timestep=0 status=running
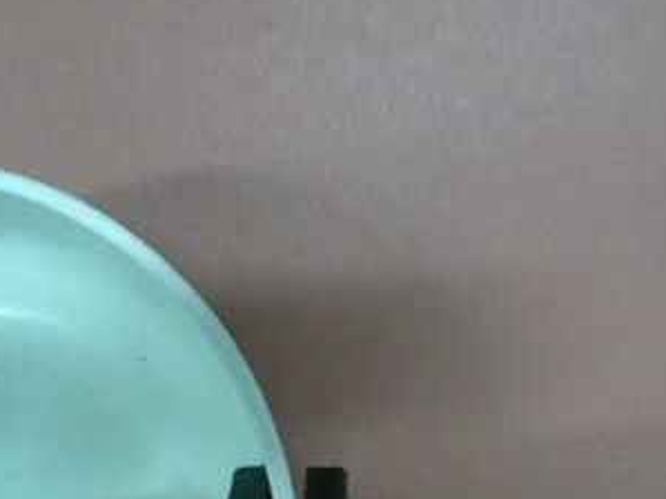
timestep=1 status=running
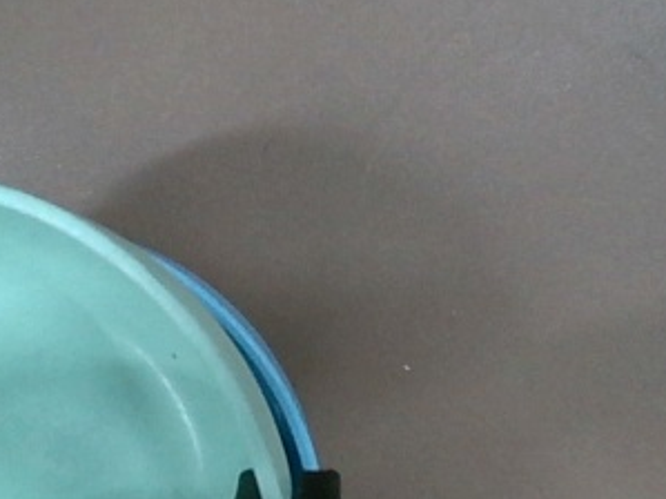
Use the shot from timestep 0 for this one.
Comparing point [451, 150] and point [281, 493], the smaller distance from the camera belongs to point [281, 493].
